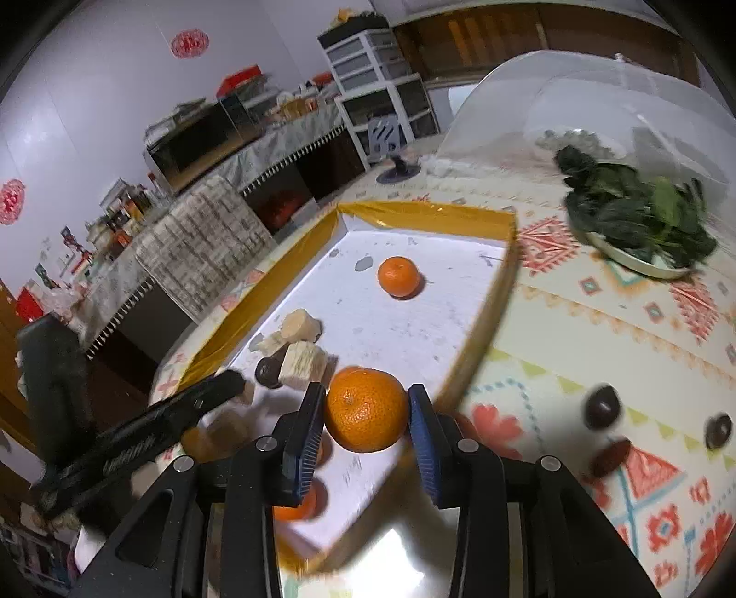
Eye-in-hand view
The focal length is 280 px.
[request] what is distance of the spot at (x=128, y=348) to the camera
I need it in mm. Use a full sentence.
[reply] The spot at (x=128, y=348) has a depth from the camera of 1198 mm.
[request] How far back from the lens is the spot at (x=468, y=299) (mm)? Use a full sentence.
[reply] The spot at (x=468, y=299) is at a depth of 228 mm.
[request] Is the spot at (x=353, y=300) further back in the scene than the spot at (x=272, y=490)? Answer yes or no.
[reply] yes
